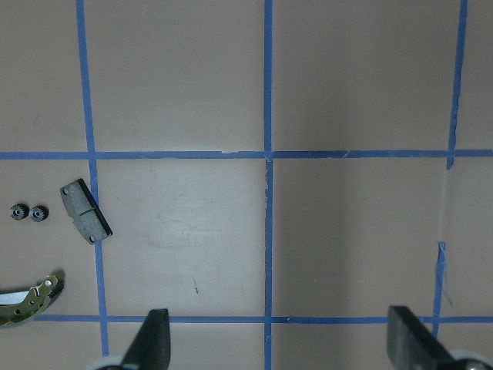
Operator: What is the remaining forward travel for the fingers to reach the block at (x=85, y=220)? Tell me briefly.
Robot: Roughly 328 mm.
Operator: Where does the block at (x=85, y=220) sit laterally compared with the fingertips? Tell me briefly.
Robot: Best guess: 240 mm to the left.
